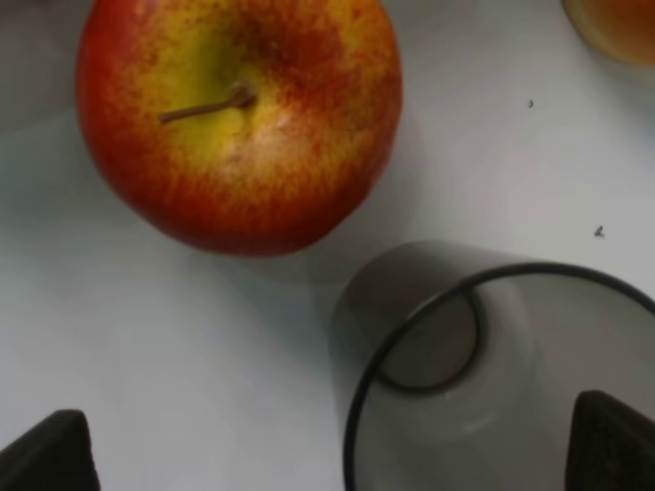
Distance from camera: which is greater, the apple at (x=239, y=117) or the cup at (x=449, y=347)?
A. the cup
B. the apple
A

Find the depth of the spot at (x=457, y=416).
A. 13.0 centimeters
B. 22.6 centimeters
B

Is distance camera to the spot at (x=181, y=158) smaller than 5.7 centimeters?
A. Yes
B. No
B

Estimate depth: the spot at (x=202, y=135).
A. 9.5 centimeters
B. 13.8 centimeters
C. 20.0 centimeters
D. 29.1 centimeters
B

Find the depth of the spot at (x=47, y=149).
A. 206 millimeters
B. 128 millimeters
A

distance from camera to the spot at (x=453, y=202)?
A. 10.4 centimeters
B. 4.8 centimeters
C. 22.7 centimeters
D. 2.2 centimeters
C

